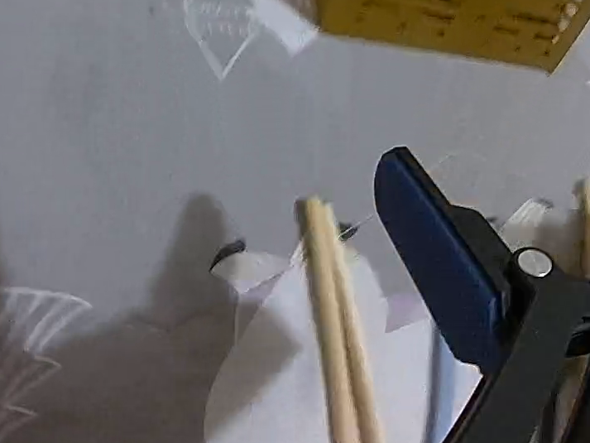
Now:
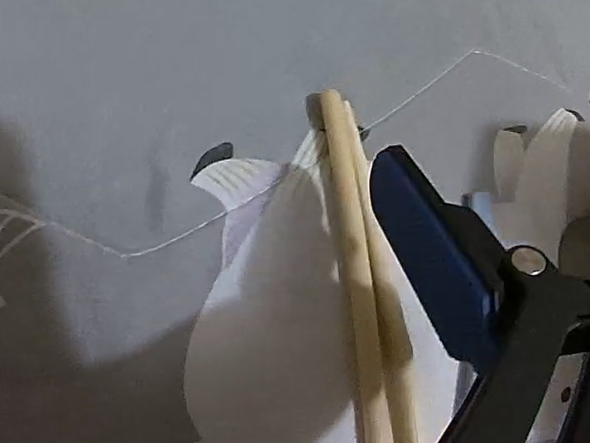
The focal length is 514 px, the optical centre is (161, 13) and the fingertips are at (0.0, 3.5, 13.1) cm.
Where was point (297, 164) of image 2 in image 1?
[296, 257]
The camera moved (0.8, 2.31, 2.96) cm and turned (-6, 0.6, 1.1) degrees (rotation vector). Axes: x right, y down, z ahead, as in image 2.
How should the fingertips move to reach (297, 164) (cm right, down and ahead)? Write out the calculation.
Match in image 1: (296, 257)
Lens distortion: too large to triangulate
Depth by eye ≈ 13.6 cm
Right of the camera ≈ 3.8 cm
Down from the camera ≈ 4.3 cm
From the fingertips = (right, down, depth) − fingertips = (3.8, 4.3, 13.6) − (0.0, 3.5, 13.1) = (3.8, 0.8, 0.5) cm
Between the fingers? maybe
